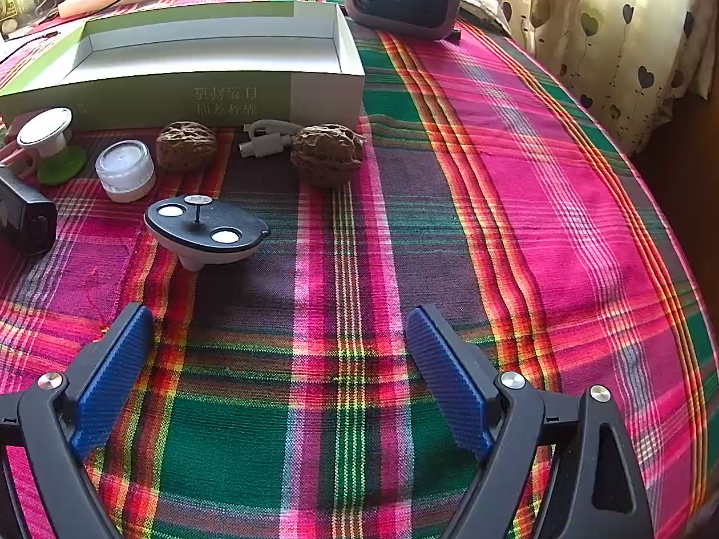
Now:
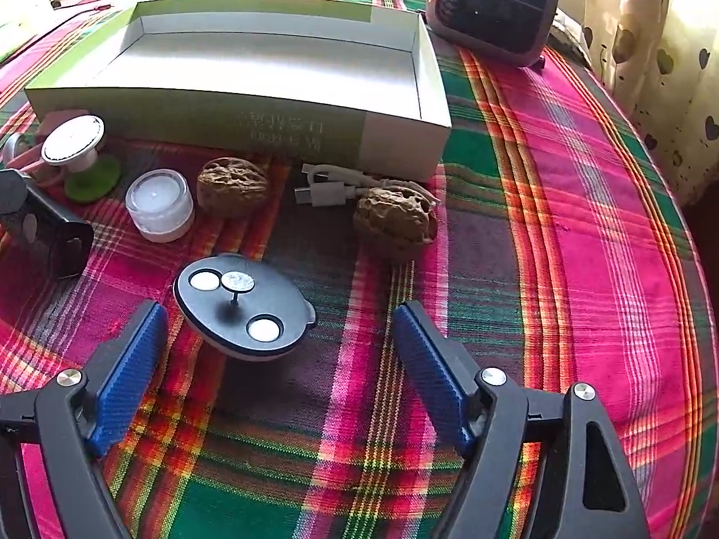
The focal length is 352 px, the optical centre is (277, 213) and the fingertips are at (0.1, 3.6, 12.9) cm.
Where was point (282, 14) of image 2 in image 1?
[216, 19]
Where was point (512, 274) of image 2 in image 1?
[442, 190]
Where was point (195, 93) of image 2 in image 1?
[146, 78]
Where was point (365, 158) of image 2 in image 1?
[296, 113]
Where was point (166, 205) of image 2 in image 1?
[131, 163]
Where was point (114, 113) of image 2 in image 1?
[77, 109]
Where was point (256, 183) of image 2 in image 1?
[205, 138]
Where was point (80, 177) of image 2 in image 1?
[51, 162]
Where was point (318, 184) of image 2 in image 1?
[258, 138]
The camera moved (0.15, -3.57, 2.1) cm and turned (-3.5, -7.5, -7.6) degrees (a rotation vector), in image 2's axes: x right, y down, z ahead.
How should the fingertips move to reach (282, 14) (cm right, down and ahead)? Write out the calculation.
Match in image 1: (216, 19)
Lens distortion: too large to triangulate
Estimated depth: about 24.5 cm
Right of the camera: about 0.4 cm
Down from the camera: about -15.7 cm
From the fingertips = (right, down, depth) - fingertips = (0.4, -15.7, 24.5) - (0.1, 3.6, 12.9) = (0.3, -19.3, 11.6) cm
Would closing now pinch that exact spot? no
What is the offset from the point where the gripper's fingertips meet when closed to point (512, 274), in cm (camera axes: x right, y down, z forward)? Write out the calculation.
Match in image 1: (442, 190)
Lens distortion: too large to triangulate
Estimated depth: about 12.7 cm
Right of the camera: about 10.2 cm
Down from the camera: about 2.7 cm
From the fingertips = (right, down, depth) - fingertips = (10.2, 2.7, 12.7) - (0.1, 3.6, 12.9) = (10.1, -0.9, -0.2) cm
Would closing now pinch that exact spot? no
